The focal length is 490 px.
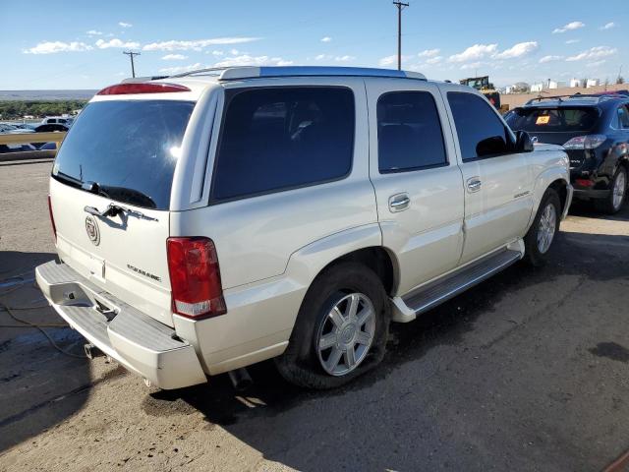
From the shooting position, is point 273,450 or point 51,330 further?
point 51,330

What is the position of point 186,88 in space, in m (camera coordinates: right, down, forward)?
(-0.68, -0.78, 2.58)

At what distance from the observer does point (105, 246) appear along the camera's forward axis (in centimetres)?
277

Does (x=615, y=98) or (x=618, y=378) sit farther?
(x=615, y=98)

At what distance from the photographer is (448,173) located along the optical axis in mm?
3705

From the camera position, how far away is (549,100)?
847cm

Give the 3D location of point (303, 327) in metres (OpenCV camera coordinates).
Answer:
(-0.07, 0.54, 2.86)

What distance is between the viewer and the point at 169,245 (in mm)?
2309

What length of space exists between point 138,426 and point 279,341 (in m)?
1.02

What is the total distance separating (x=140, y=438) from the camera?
2795 millimetres

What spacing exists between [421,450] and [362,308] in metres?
0.99

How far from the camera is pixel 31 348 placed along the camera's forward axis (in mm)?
3834

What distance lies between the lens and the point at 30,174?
49.1ft

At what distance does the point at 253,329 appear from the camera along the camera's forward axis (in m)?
2.55

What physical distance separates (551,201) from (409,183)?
285cm

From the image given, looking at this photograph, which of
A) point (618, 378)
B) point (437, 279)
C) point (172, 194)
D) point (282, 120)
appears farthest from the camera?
point (437, 279)

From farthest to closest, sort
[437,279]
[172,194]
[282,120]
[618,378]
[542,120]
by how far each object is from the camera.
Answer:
[542,120] > [437,279] > [618,378] > [282,120] > [172,194]

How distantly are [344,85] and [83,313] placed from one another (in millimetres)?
2210

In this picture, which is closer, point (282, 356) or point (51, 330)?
point (282, 356)

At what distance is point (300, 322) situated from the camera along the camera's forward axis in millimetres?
2852

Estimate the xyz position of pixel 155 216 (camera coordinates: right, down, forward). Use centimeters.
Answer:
(-77, -9, 236)

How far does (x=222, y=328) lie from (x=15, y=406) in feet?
5.62

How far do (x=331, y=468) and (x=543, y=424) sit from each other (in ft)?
4.19
